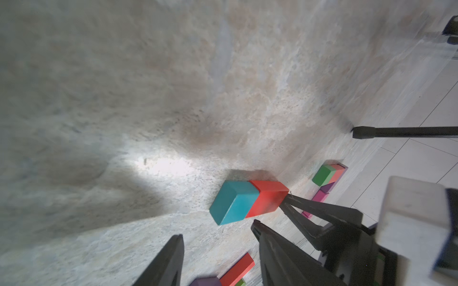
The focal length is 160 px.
Query: Tell me the horizontal and vertical moves to align the end effector with the teal block at (234,202). (in cm)
Result: 0.8 right, then 0.6 up
Query: How much approach distance remains between the fingertips and the teal block at (234,202) in cm?
Result: 2.4
